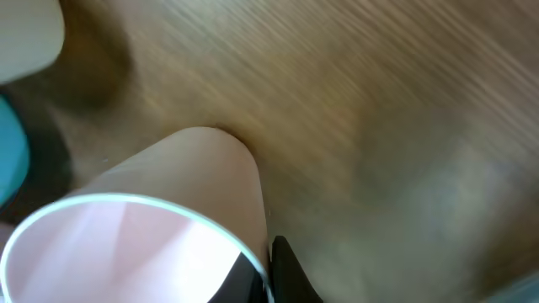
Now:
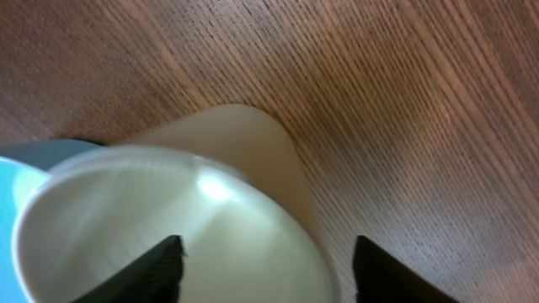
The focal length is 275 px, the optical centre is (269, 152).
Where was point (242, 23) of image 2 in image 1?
out of view
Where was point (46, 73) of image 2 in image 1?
out of view
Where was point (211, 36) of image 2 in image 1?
out of view
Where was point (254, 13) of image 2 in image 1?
out of view
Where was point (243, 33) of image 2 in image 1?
out of view
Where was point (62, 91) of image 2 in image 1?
out of view
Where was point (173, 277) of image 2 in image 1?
on the gripper
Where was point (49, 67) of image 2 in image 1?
out of view
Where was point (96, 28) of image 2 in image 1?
out of view
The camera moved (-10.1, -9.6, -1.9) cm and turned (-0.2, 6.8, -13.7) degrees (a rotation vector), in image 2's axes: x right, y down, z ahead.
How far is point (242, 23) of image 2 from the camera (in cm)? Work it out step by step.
In image 1: out of view, so can't triangulate
Estimated depth ≈ 11.7 cm
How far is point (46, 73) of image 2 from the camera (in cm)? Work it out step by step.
In image 1: out of view, so can't triangulate
Estimated depth ≈ 13.3 cm
